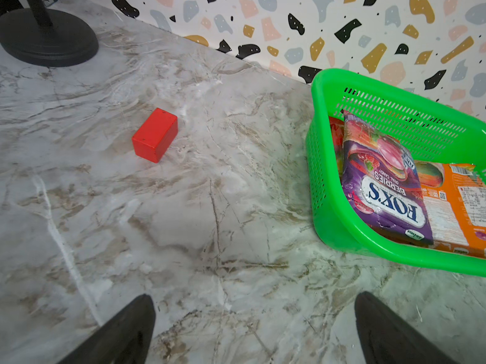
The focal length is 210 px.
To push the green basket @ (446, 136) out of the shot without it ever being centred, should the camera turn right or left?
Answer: Left
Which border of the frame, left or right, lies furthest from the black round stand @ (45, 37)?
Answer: Right
